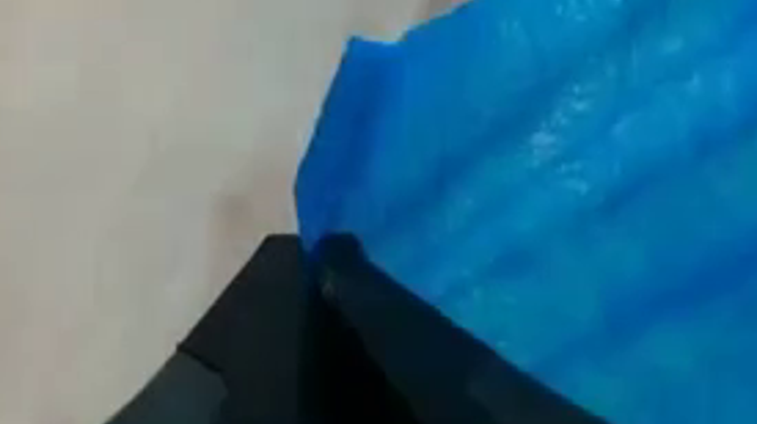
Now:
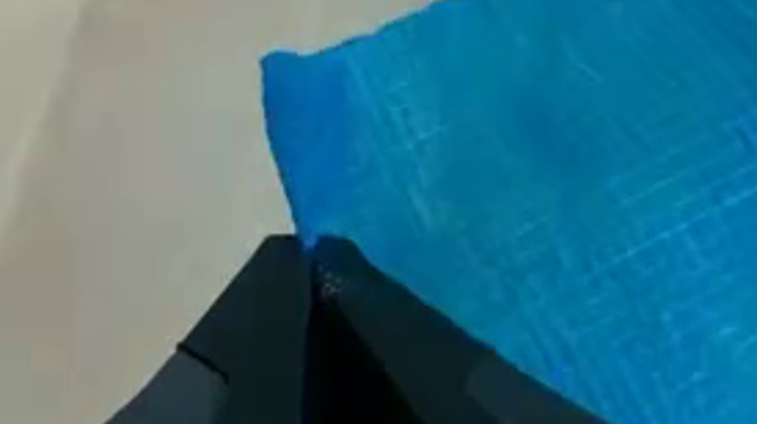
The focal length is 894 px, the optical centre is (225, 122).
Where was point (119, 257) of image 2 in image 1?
out of view
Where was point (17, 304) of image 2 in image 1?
out of view
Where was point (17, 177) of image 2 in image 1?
out of view
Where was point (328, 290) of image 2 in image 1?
on the gripper
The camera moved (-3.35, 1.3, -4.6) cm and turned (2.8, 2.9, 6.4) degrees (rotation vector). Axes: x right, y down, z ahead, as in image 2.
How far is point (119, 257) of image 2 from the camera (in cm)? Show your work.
Same point in image 1: out of view, so can't triangulate
Depth by eye ≈ 18.0 cm
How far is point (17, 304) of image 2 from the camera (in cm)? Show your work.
Same point in image 1: out of view, so can't triangulate
Depth by eye ≈ 17.7 cm
